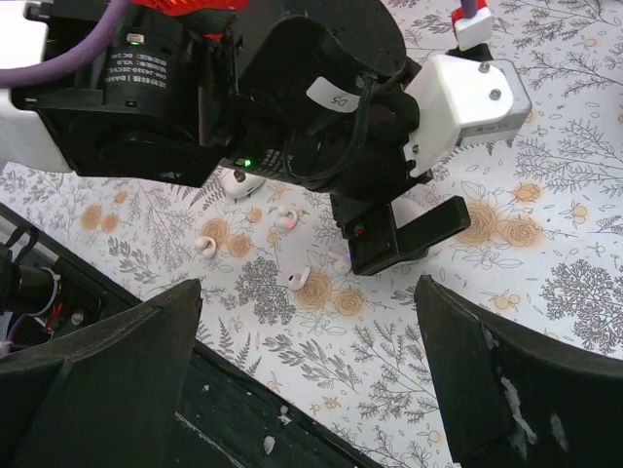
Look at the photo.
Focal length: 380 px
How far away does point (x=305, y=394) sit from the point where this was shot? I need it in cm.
37.3cm, roughly.

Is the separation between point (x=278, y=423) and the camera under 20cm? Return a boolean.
false

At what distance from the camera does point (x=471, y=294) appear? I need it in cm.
Roughly 34.7cm from the viewpoint.

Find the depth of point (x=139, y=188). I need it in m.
Estimated at 0.528m.

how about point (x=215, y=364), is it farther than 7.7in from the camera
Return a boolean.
true

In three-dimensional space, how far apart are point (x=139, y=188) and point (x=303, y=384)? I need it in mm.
348mm

